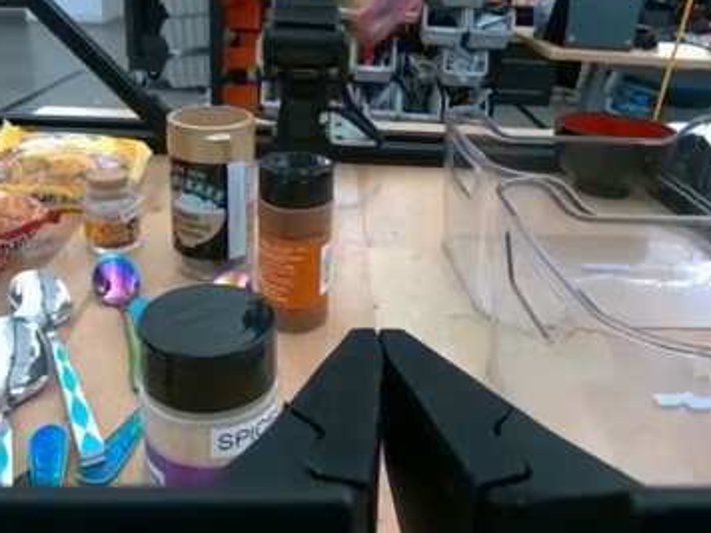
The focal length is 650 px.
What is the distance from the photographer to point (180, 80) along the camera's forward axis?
2836 millimetres

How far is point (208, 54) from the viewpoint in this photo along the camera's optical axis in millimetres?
2709

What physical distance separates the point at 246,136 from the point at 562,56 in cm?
201.3

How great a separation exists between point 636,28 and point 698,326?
7.255 feet

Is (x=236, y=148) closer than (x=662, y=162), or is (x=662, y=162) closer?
(x=236, y=148)

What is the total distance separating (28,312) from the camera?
37.8cm

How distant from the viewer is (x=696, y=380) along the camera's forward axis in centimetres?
39.5

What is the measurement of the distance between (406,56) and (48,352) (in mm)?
2175

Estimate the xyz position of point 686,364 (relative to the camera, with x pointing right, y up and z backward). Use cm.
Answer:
(20.2, -6.0, -40.9)

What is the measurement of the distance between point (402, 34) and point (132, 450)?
2.208 m

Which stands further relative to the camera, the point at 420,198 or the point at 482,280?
the point at 420,198

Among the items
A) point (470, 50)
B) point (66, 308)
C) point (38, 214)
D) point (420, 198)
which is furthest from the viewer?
point (470, 50)

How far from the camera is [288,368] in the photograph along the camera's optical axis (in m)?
0.374

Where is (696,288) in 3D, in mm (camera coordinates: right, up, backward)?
(254, -16, -498)

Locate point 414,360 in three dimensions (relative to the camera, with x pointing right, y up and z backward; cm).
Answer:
(0.8, -1.3, -9.2)

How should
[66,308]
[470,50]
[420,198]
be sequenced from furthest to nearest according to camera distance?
1. [470,50]
2. [420,198]
3. [66,308]

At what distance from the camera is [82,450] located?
28.9 centimetres

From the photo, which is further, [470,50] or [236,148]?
[470,50]

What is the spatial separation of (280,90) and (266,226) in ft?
1.139

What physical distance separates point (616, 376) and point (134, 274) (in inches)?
12.34

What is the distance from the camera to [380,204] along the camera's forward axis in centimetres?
61.1

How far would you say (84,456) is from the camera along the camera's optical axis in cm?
28.6

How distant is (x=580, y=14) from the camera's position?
2203 millimetres
